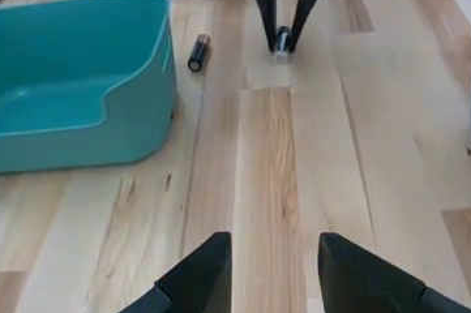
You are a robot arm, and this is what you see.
If the teal bin @ x=50, y=98 were picked up and set down at the black cylindrical battery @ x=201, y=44, it would have traveled across the image to the right.
Sliding the teal bin @ x=50, y=98 over to the black cylindrical battery would move it in the image in this vertical direction: up.
